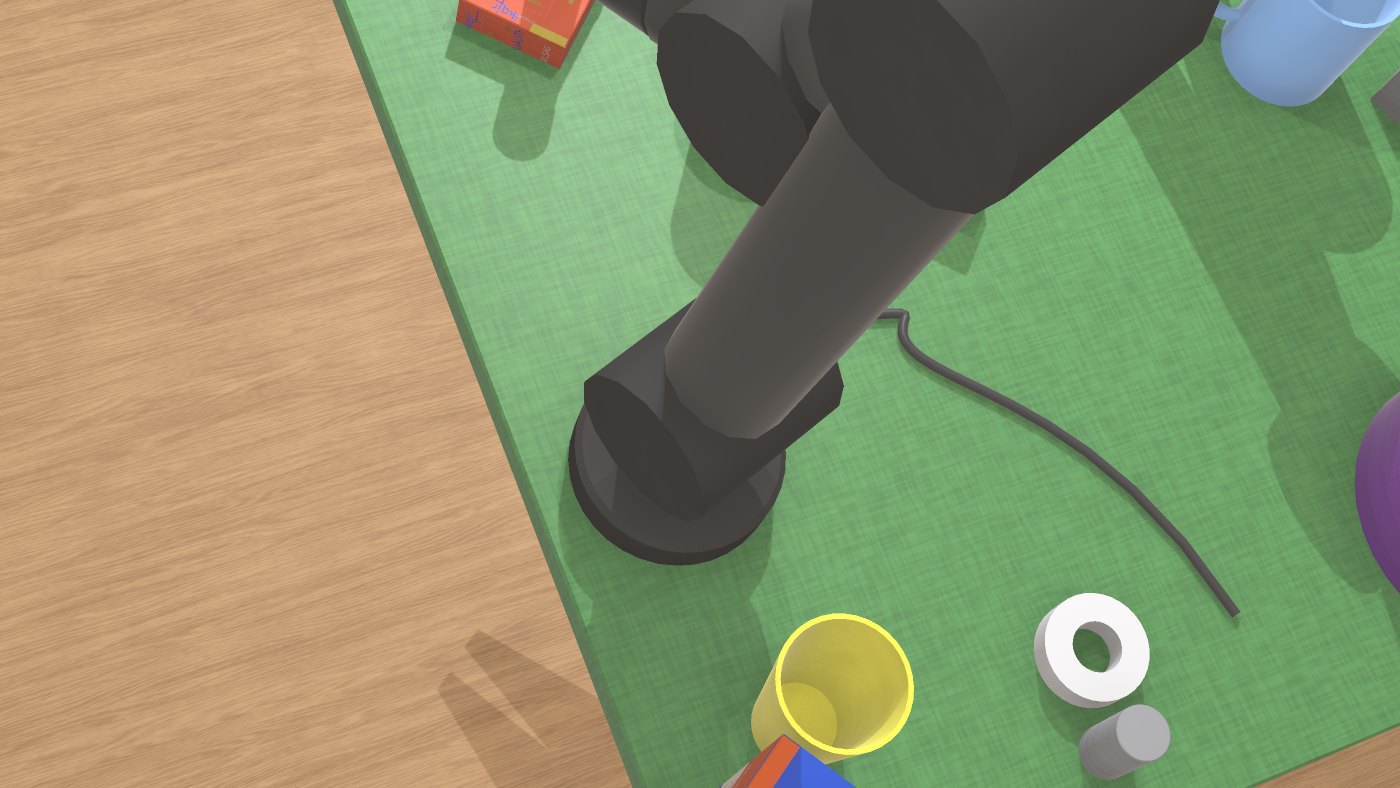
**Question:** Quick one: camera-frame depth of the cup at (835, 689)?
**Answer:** approx. 114.7 cm

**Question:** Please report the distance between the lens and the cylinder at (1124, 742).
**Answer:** approx. 113.0 cm

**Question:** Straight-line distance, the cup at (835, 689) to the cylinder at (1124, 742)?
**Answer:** approx. 16.9 cm

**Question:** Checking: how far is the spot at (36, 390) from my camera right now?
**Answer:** approx. 205.2 cm

